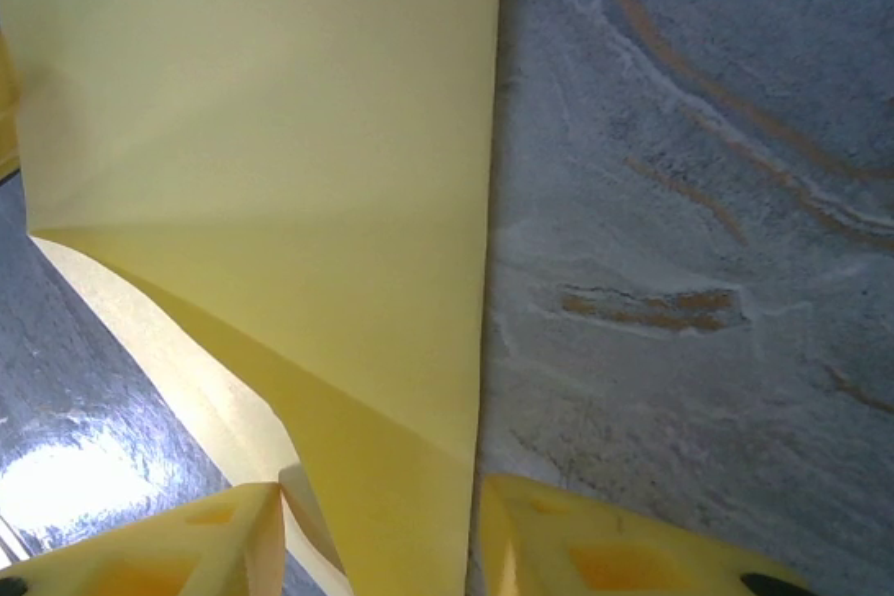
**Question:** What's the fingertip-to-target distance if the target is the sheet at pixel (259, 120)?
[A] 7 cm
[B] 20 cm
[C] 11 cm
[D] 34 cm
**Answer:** [A]

